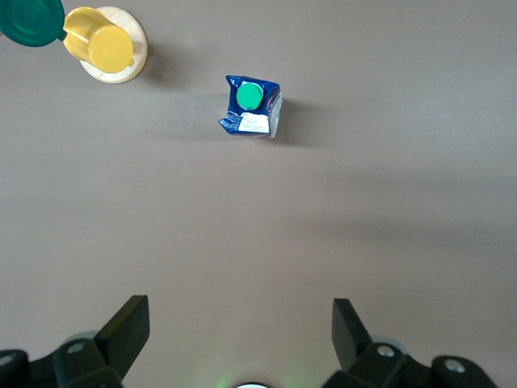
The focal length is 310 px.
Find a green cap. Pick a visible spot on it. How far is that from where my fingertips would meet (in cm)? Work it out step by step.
Where the fingertips would meet: pixel (241, 315), depth: about 16.4 cm
Green cap: pixel (250, 93), depth: about 38.4 cm
Ahead = object depth - fingertip depth = 38.4 - 16.4 = 22.0 cm
Right of the fingertips: about -0.2 cm
Down from the fingertips: about -19.0 cm
Distance = sqrt(ahead^2 + right^2 + down^2) = sqrt(22.0^2 + (-0.2)^2 + (-19.0)^2) = 29.1 cm
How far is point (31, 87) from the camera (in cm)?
60.5
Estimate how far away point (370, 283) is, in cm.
63.7
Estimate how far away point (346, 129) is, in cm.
58.0
